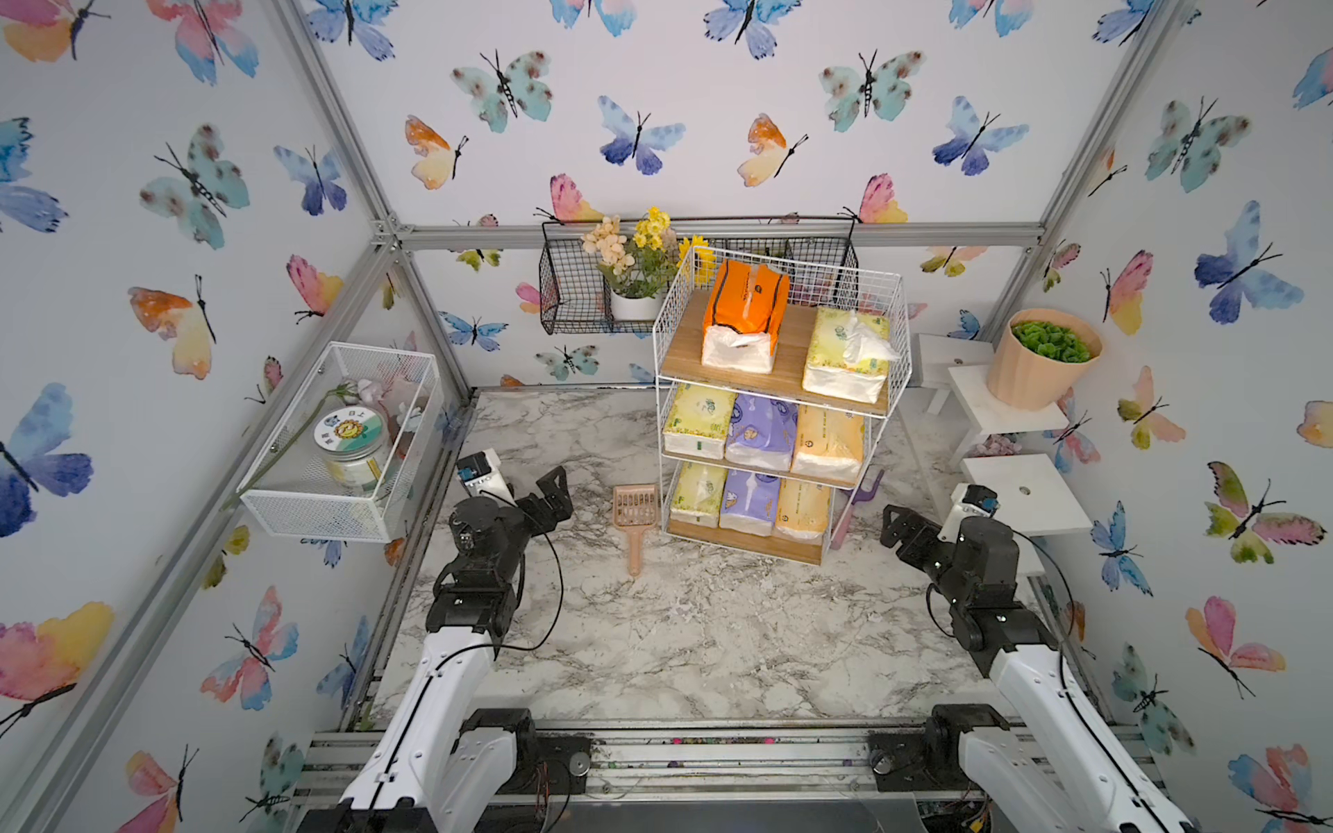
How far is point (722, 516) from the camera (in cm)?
95.0
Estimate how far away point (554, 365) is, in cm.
122.9
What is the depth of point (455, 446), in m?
1.161
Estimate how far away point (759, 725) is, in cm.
80.4
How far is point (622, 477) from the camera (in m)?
1.078
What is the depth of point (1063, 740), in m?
0.478
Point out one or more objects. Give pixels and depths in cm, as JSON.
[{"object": "orange tissue pack", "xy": [745, 314], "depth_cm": 64.8}, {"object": "green tissue pack with tissue", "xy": [849, 352], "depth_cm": 63.0}, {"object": "pink pot with green plant", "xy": [1038, 357], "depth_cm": 79.0}, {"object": "artificial flowers in white pot", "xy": [638, 277], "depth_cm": 94.2}, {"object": "white wire three-tier shelf", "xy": [780, 382], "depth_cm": 67.6}, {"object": "purple plastic scoop", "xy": [858, 494], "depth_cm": 105.4}]
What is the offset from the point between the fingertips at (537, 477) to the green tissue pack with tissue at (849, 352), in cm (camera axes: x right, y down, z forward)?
42.7, -16.3, -17.5
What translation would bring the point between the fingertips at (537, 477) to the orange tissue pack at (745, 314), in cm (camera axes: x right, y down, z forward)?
30.3, -21.3, -15.8
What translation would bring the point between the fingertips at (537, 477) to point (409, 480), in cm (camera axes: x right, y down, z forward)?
-14.7, -0.4, -9.2
